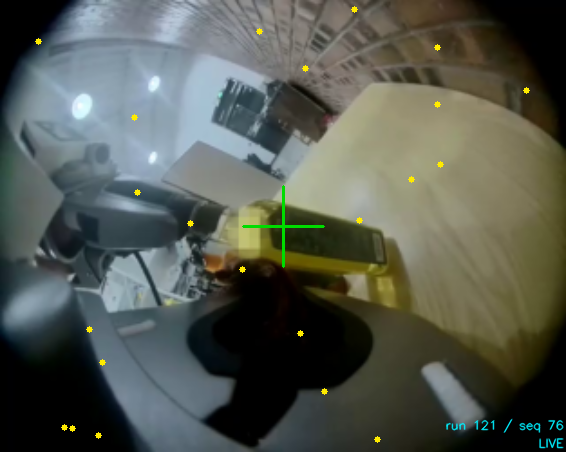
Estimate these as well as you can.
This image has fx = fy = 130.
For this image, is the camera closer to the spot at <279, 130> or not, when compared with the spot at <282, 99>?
no

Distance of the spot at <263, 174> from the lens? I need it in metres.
Approximately 2.1 meters.

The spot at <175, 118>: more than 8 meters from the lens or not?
no

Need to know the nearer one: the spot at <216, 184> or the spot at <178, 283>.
That would be the spot at <216, 184>.

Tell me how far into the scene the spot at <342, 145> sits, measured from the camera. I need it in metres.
Close to 0.3 meters.

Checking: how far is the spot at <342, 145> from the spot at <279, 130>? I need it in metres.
Around 5.1 meters, point to point.

